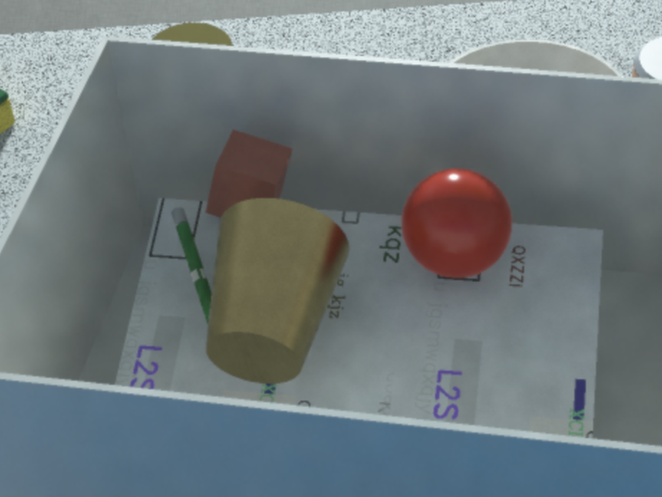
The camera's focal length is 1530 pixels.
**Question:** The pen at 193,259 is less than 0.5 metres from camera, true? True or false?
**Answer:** false

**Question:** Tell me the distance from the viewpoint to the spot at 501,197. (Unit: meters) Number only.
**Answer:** 0.947

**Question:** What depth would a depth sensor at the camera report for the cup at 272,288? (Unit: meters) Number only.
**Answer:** 0.899

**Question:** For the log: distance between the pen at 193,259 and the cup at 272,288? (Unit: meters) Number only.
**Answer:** 0.100

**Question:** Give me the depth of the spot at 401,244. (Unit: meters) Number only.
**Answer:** 0.999

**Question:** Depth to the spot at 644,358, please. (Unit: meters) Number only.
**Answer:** 1.011

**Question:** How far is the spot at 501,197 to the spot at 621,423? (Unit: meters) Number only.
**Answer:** 0.166

